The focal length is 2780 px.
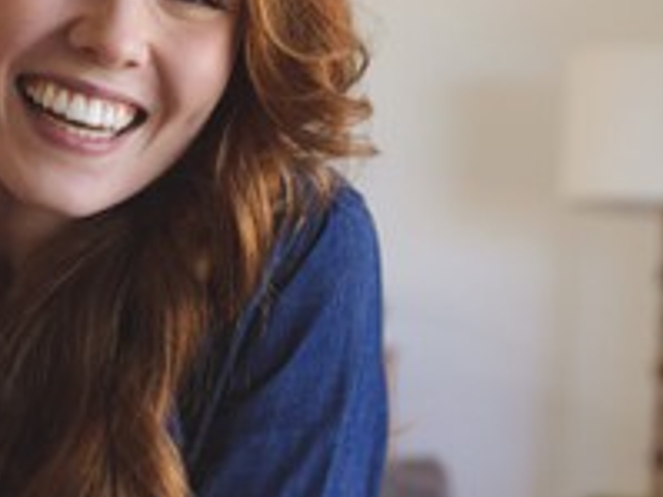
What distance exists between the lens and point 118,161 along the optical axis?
1399 millimetres

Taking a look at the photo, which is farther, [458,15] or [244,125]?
[458,15]

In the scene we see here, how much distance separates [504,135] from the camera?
824 centimetres

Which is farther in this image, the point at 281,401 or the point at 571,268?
the point at 571,268

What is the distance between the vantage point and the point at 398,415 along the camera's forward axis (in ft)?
26.7

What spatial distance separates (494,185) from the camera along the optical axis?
8.23 metres

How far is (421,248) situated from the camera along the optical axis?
8.22 meters

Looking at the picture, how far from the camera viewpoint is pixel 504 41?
824 cm

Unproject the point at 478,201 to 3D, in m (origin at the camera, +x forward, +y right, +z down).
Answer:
(8.23, 0.43, -0.14)

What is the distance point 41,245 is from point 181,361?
0.11 metres

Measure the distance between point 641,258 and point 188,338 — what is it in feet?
22.8

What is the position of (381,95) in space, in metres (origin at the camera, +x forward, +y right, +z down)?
(8.18, 0.14, -0.45)

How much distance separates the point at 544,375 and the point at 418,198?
65 centimetres

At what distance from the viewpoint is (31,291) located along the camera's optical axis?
143cm

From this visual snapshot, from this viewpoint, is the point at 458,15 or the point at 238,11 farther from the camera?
the point at 458,15

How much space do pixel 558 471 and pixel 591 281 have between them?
57 cm

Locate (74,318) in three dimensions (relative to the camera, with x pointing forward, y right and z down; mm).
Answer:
(1416, -131, 36)

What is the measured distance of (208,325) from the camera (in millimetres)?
1418

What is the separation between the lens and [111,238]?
1.45 m

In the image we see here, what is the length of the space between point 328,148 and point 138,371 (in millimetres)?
166

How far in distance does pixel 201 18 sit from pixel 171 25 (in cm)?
2
